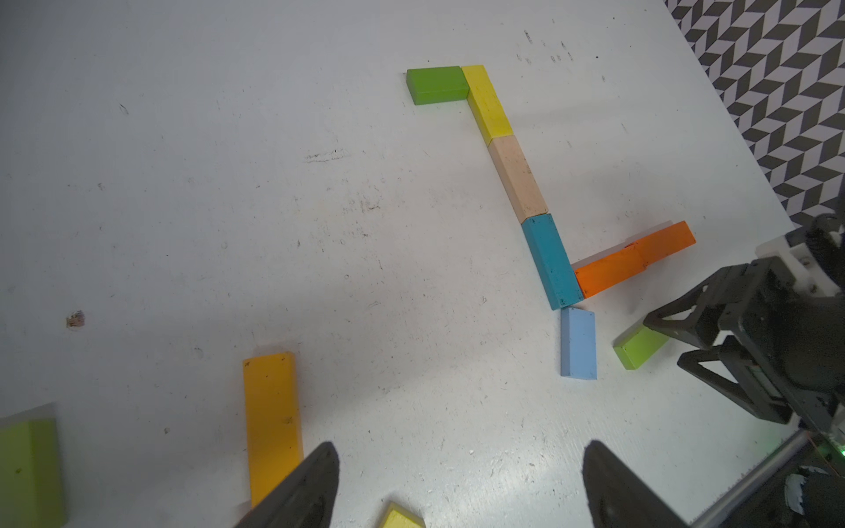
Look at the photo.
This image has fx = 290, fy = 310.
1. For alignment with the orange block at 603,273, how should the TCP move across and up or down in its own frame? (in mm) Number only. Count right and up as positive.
162, -44
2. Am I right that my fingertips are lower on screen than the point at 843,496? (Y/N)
N
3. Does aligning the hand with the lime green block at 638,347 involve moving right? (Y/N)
Y
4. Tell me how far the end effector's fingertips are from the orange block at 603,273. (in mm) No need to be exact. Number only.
273
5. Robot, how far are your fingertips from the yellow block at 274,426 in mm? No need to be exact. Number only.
161
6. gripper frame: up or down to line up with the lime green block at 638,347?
down
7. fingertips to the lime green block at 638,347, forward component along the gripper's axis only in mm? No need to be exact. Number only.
171
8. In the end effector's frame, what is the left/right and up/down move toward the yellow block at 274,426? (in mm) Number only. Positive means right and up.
-116, -84
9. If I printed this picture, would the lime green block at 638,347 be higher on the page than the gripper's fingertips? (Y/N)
Y
